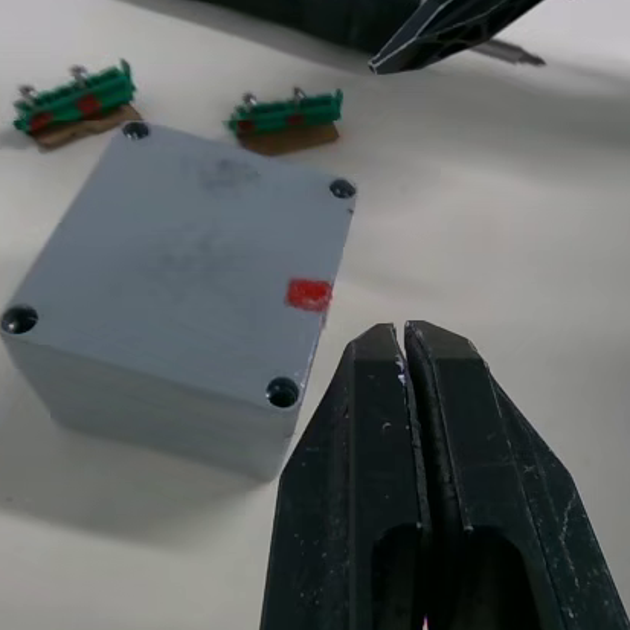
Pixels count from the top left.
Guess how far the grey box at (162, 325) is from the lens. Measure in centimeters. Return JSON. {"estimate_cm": 14.2}
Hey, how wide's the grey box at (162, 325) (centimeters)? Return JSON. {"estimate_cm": 7.1}
